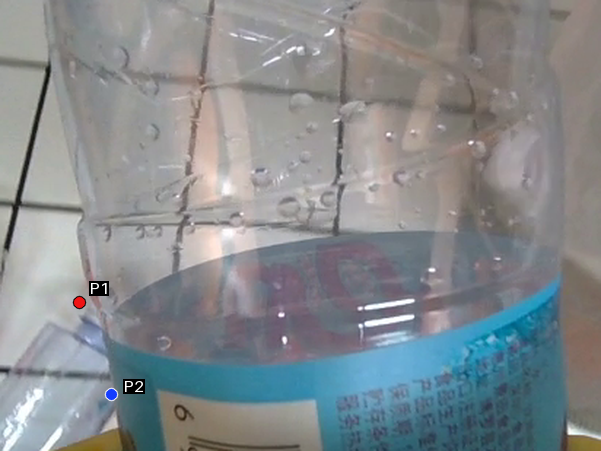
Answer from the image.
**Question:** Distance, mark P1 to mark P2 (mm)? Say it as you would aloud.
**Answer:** Fifty-eight millimetres.

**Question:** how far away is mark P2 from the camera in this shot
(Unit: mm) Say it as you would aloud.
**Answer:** Three hundred thirty-two millimetres.

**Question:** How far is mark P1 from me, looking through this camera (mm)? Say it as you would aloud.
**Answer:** Three hundred fifty millimetres.

